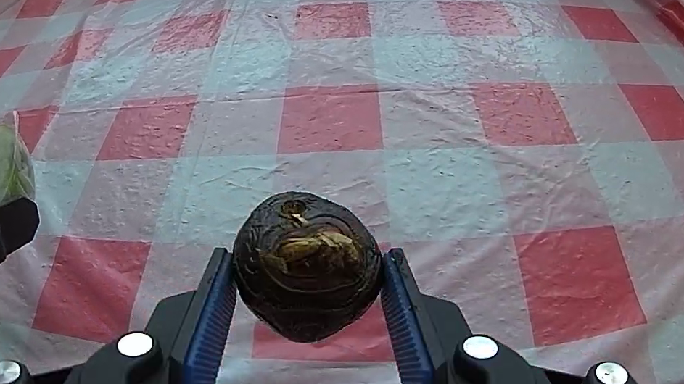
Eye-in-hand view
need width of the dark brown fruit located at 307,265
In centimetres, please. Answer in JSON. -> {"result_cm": 3.9}
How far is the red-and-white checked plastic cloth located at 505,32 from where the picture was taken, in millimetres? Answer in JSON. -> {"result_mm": 301}
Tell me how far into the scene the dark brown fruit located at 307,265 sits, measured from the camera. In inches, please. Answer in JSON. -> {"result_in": 4.2}
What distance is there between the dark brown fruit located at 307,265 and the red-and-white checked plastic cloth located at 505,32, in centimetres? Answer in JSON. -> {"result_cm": 26.9}
